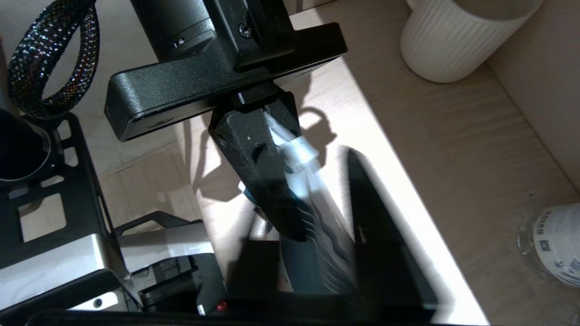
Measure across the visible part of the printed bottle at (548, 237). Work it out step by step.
Real size ≈ 5.9 cm
Opposite edges: (548, 208), (548, 277)
Size in pixels = 277 − 208 = 69 px
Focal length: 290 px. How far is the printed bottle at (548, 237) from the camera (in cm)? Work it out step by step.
Distance = focal length × real size ÷ size in pixels = 290 × 5.9 ÷ 69 = 24.8 cm
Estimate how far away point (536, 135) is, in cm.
30.4
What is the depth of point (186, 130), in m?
0.320
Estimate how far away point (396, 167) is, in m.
0.298
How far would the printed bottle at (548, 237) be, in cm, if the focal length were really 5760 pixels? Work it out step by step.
Distance = focal length × real size ÷ size in pixels = 5760 × 5.9 ÷ 69 = 492.5 cm
